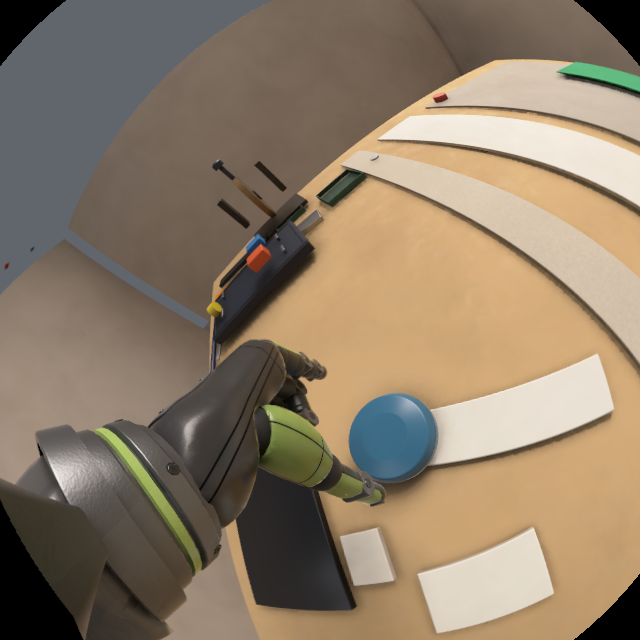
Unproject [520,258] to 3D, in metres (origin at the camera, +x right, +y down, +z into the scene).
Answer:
(0.254, -0.078, 0.232)

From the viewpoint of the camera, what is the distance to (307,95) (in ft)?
4.140

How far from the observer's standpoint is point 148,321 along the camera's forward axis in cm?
165.5

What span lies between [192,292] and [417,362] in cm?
210.0

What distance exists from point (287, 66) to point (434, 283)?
6.384 feet

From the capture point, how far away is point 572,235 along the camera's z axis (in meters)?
0.178

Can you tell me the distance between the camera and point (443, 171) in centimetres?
38.6

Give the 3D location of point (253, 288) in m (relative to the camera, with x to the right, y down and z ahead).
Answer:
(-0.159, -0.075, 0.570)

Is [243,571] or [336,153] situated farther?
[336,153]

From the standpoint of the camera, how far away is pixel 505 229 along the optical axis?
0.831 feet

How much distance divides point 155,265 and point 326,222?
5.798ft

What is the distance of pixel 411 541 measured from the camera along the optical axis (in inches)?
6.52

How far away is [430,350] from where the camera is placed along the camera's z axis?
10.57 inches

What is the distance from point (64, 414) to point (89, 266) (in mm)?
1285

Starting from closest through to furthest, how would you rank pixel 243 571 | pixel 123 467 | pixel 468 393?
pixel 123 467 < pixel 468 393 < pixel 243 571

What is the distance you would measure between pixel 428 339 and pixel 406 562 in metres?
0.260

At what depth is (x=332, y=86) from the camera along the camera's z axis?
1.250 metres

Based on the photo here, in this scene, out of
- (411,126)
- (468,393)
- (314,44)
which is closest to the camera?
(468,393)

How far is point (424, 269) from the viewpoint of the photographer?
0.328 m

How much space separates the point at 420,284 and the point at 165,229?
1923 mm

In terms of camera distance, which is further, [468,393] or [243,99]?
[243,99]

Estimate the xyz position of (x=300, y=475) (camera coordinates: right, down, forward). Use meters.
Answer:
(-0.009, 0.068, 0.093)

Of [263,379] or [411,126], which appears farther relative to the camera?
[411,126]
